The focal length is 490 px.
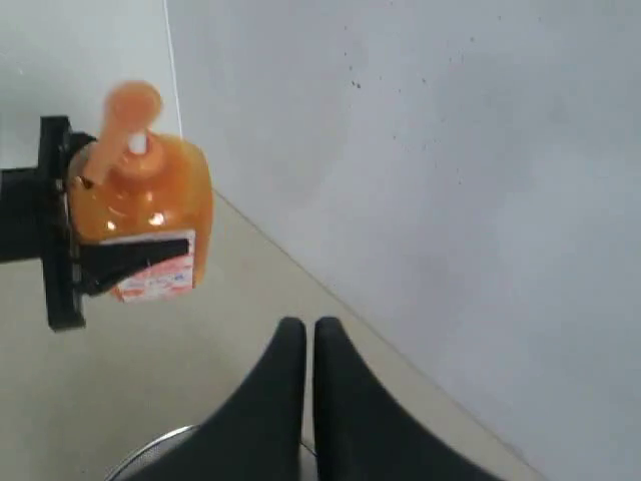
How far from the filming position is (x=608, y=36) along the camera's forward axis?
13.08 inches

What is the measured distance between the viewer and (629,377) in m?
0.387

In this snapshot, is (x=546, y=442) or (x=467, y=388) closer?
(x=546, y=442)

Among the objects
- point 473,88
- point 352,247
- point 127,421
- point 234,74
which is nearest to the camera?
point 473,88

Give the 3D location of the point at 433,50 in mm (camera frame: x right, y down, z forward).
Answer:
(105, -157, 460)

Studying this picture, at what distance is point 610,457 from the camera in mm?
425

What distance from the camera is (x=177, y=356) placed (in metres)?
0.630

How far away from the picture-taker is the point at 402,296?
603mm

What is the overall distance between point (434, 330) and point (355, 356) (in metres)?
0.503

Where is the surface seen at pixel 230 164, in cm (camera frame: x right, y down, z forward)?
(-16.0, -10.0, 89.5)

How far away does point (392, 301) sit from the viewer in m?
0.622

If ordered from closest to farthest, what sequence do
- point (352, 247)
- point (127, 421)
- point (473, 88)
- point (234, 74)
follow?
point (473, 88) → point (127, 421) → point (352, 247) → point (234, 74)

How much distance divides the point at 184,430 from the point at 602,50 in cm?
47.2

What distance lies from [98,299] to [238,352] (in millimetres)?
236

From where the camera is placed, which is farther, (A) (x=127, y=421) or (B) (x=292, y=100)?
(B) (x=292, y=100)

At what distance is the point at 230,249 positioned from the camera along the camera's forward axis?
0.843m

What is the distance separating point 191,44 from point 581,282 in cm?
73.6

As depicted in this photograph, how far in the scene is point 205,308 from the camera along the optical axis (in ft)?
2.332

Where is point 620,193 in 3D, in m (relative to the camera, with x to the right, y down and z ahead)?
(0.214, -0.019, 0.354)

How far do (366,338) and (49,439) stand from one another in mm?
384

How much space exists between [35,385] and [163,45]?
61.6 cm

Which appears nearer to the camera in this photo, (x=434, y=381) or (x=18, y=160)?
(x=434, y=381)

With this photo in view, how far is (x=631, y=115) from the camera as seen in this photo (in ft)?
1.097
